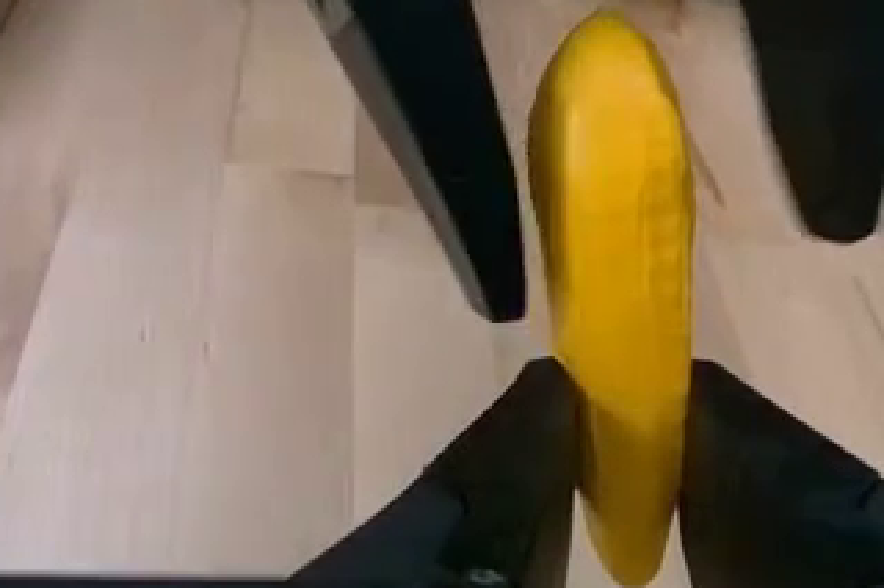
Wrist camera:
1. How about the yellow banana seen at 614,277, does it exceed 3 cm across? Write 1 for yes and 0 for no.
0
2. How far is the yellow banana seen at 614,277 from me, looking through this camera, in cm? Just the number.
9.6
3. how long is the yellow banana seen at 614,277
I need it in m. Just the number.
0.064
